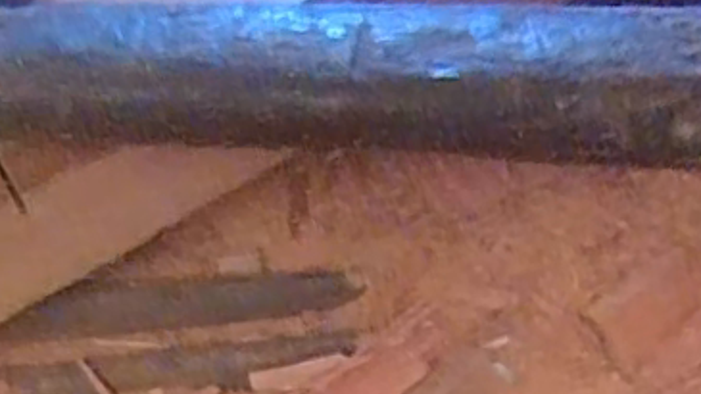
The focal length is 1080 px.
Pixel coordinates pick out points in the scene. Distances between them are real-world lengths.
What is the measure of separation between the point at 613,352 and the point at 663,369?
0.02 metres

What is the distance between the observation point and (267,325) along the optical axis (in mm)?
322

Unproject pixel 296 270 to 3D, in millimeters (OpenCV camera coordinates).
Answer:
(-17, 22, 330)

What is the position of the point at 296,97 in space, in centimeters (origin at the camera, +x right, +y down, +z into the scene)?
(-1.1, -2.1, 22.3)

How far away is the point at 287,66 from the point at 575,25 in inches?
2.37

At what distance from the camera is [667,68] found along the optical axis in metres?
0.22

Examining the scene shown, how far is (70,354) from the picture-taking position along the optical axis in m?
0.31

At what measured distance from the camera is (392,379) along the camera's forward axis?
11.68 inches

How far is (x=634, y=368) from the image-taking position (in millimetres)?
339

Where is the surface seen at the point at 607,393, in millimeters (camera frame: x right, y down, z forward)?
(77, 59, 333)

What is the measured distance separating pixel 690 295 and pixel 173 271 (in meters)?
0.16

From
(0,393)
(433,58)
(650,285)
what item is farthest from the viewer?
(650,285)

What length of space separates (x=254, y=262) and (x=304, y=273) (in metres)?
0.02

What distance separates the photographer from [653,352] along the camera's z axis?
343mm

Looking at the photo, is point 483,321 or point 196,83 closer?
point 196,83

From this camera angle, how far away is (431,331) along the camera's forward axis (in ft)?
1.02

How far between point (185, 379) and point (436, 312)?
0.246 feet

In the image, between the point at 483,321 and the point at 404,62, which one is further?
the point at 483,321

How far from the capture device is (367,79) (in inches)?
8.75

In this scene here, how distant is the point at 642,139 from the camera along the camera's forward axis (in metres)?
0.22

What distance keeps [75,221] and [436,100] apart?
104mm

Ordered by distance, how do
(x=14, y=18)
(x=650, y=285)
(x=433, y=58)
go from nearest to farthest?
1. (x=433, y=58)
2. (x=14, y=18)
3. (x=650, y=285)

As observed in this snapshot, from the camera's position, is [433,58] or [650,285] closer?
[433,58]
